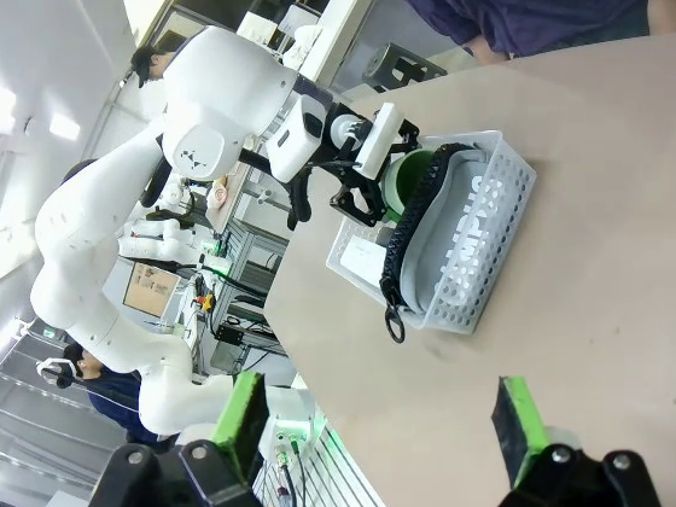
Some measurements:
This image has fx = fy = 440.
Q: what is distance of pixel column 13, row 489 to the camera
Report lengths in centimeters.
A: Maybe 281.5 centimetres.
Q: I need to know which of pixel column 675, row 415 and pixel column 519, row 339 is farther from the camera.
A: I'd go with pixel column 519, row 339.
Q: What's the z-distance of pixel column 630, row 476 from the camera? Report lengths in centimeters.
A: Close to 7.7 centimetres.
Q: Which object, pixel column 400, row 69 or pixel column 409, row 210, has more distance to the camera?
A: My answer is pixel column 400, row 69.
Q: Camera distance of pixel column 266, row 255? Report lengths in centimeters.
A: Depth: 260.7 centimetres.
